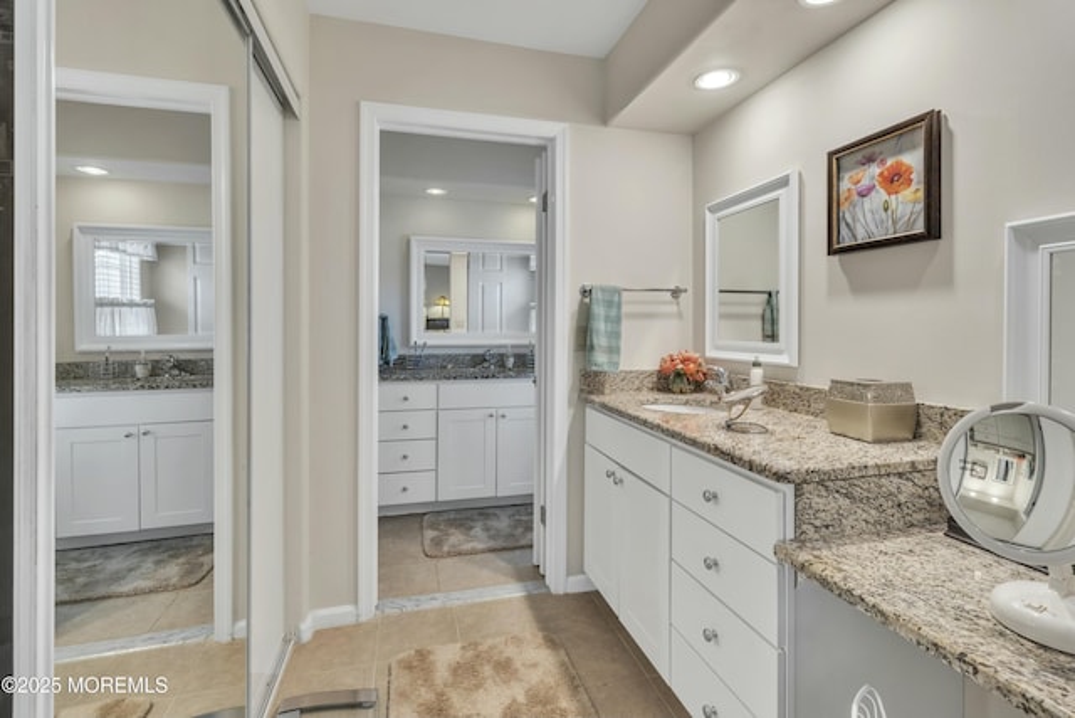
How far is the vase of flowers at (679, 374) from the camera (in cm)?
232.2
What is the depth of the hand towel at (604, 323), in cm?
230.3
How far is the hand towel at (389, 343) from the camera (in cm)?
377.8
